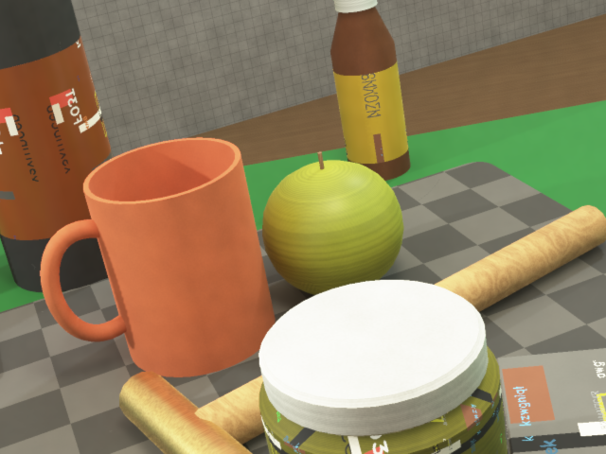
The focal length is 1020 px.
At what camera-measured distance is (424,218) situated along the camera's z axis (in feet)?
2.267

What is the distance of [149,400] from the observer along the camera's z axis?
0.504 metres

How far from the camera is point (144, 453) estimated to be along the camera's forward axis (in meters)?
0.508

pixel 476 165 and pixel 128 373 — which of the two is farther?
pixel 476 165

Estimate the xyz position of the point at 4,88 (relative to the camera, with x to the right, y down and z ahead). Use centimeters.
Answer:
(-18.2, -8.4, 62.1)

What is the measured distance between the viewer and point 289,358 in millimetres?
354

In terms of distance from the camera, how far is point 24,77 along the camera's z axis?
2.038 feet

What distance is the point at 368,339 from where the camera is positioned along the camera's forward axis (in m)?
0.357

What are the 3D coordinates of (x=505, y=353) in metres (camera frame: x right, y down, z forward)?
(0.105, 0.066, 0.533)

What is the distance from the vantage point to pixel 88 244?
2.217 ft

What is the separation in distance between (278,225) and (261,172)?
0.235 metres

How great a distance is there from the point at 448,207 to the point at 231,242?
208mm

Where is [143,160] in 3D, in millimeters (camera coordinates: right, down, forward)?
(-93, -39, 593)

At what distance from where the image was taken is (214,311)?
54.9 centimetres

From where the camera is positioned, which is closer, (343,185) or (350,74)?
(343,185)

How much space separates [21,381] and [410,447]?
1.067 ft

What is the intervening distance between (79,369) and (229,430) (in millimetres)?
143

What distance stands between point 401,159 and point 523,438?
359mm

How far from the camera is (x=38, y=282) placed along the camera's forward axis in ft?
2.241

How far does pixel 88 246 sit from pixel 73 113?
0.296 ft
